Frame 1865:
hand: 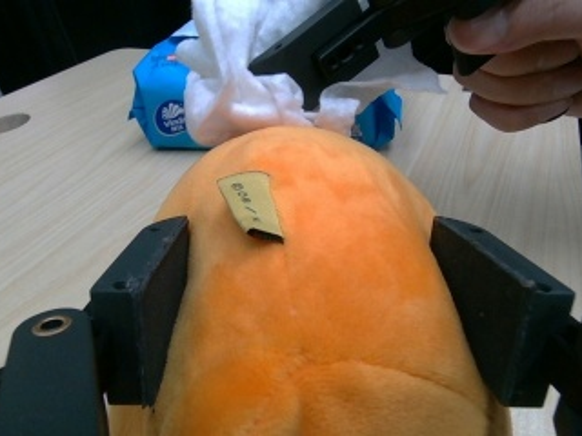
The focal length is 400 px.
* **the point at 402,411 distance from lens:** 6.3 centimetres
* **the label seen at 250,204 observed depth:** 8.2 centimetres
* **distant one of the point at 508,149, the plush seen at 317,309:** the point at 508,149
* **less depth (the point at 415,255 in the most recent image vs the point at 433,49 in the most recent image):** the point at 415,255 in the most recent image
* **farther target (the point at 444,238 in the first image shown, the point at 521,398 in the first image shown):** the point at 444,238 in the first image shown
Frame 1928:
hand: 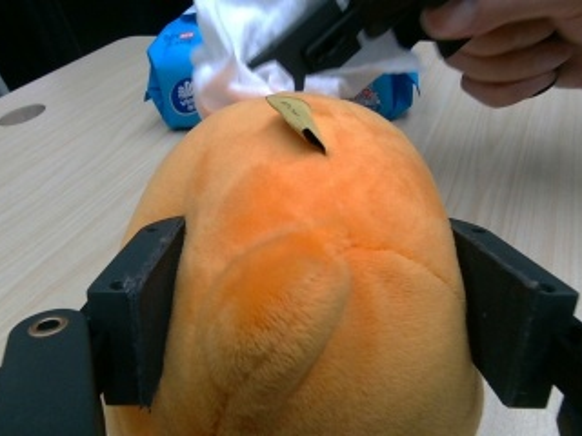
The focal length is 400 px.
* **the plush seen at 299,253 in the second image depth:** 6.8 centimetres
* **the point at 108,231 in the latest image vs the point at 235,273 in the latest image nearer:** the point at 235,273 in the latest image
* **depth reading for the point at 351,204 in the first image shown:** 8.5 centimetres
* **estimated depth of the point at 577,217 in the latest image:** 21.3 centimetres
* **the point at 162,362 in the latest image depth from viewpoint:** 7.5 centimetres
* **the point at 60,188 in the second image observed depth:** 29.2 centimetres
